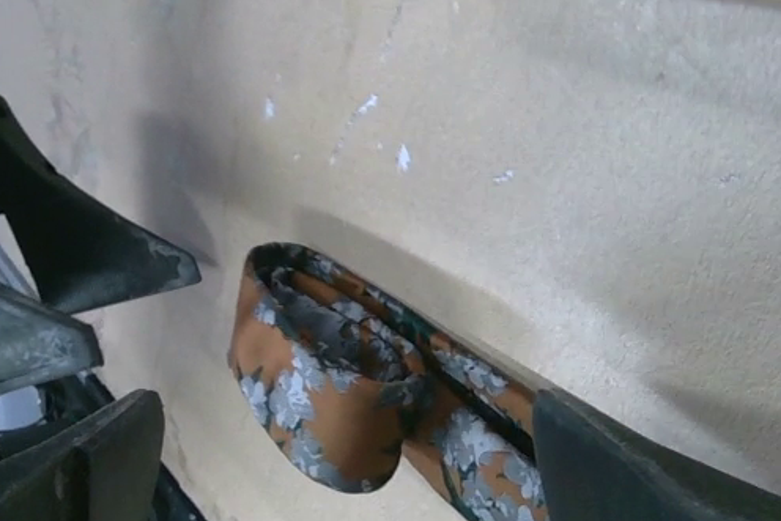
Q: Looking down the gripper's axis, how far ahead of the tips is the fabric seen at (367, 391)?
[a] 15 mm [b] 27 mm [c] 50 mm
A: a
